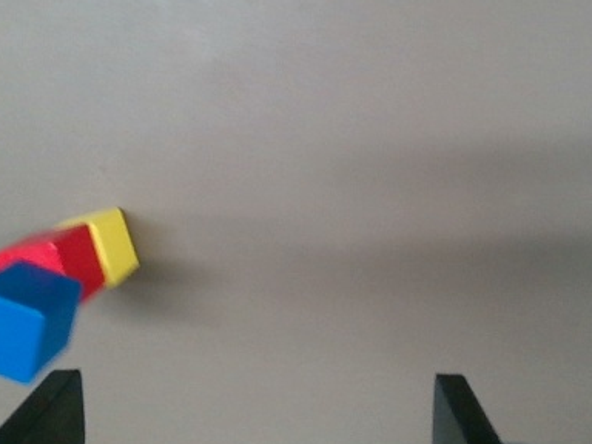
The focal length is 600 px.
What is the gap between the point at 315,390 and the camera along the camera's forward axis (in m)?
0.506

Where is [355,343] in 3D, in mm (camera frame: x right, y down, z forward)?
(48, 97, 490)

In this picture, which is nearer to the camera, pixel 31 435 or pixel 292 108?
pixel 31 435

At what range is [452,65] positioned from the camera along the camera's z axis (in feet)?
1.389

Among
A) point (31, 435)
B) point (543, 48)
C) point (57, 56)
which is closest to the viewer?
point (31, 435)

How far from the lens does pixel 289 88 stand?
44.3 centimetres

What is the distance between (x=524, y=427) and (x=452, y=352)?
87mm

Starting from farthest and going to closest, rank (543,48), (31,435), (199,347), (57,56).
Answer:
(199,347) > (57,56) > (543,48) > (31,435)

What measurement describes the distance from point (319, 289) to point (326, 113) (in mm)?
140

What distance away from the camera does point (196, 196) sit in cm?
47.4

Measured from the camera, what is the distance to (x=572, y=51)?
1.346 ft

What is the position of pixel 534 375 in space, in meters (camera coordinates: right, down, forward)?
(0.188, 0.121, 0.478)

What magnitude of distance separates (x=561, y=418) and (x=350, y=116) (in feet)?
0.966

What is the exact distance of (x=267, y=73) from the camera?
44.2 centimetres

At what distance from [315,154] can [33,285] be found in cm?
21.4

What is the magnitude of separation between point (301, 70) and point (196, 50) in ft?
0.267

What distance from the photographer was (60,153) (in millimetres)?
479

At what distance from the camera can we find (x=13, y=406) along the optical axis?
1.797 ft

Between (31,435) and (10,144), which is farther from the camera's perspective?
(10,144)

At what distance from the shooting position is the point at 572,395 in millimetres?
478

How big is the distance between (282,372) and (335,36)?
0.274m

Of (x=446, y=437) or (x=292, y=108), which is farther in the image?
(x=292, y=108)

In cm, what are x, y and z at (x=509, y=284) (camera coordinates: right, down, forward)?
(16.4, 4.7, 46.1)
